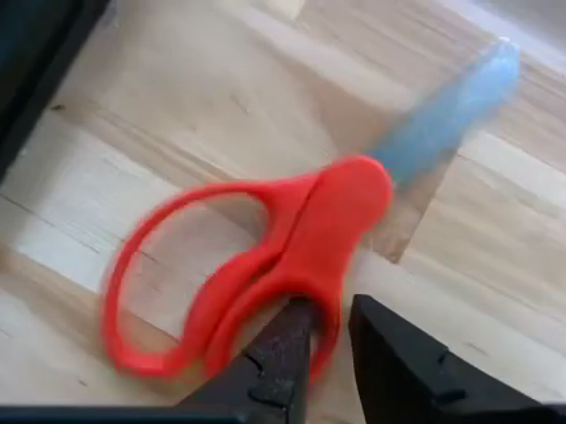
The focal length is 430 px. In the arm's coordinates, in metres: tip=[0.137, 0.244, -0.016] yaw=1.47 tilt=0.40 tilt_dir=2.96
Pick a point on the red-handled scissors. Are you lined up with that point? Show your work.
Red-handled scissors: pixel (328, 204)
Spot straight below the gripper: (331, 314)
Gap right in the image ≈ -0.002 m
Gap up in the image ≈ 0.027 m
Image right, in the arm's axes = (cos(yaw), sin(yaw)) = (cos(1.47), sin(1.47)) = (0.101, 0.995)
Image up, in the arm's axes = (-sin(yaw), cos(yaw)) = (-0.995, 0.101)
Move = gap right × image right + gap up × image up = -0.002 × (0.101, 0.995) + 0.027 × (-0.995, 0.101) = (-0.027, 0.001) m
Target = tip + move = (0.137, 0.244) + (-0.027, 0.001) = (0.110, 0.245) m
Length of the move = √((-0.027)² + 0.001²) = 0.027 m
Lined up (within 0.02 m)? 0.027 ≥ 0.02, so no
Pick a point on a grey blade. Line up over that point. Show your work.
Grey blade: pixel (422, 142)
Spot straight below the gripper: (331, 314)
Gap right in the image ≈ 0.023 m
Gap up in the image ≈ 0.044 m
Image right, in the arm's axes = (cos(yaw), sin(yaw)) = (cos(1.47), sin(1.47)) = (0.101, 0.995)
Image up, in the arm's axes = (-sin(yaw), cos(yaw)) = (-0.995, 0.101)
Move = gap right × image right + gap up × image up = 0.023 × (0.101, 0.995) + 0.044 × (-0.995, 0.101) = (-0.041, 0.027) m
Target = tip + move = (0.137, 0.244) + (-0.041, 0.027) = (0.096, 0.271) m
Length of the move = √((-0.041)² + 0.027²) = 0.049 m
Lined up already (within 0.02 m)? 0.049 ≥ 0.02, so no
